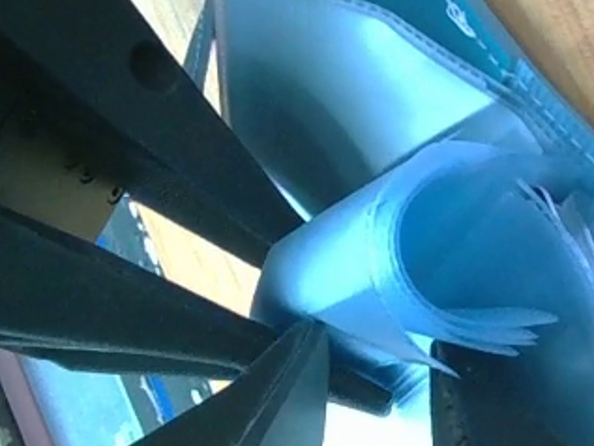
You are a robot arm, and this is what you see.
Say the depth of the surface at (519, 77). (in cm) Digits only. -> 12.5
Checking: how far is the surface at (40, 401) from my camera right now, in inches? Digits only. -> 27.6
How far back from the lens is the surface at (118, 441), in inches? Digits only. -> 19.1
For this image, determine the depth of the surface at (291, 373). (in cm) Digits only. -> 11.6
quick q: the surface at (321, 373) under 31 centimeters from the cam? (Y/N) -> Y
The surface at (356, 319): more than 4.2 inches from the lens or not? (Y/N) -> Y
